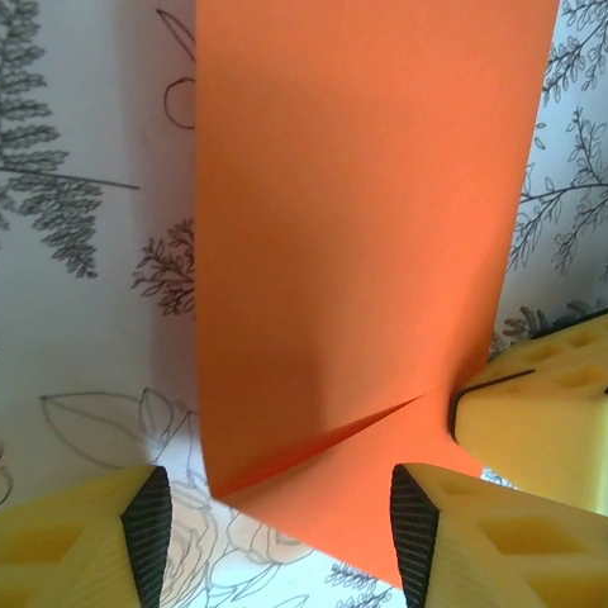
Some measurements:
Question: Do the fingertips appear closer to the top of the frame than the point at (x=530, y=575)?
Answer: yes

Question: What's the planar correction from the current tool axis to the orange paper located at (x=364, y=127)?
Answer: right 1.6 cm, then up 6.1 cm

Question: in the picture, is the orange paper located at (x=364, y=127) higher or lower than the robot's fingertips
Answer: higher

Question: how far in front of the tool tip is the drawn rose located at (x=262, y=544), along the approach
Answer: 1.3 cm

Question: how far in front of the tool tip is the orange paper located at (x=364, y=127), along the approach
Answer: 3.2 cm

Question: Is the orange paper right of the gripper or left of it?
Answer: right

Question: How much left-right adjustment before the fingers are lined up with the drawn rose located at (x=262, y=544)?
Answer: left 0.4 cm

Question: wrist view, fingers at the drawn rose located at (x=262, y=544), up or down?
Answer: down

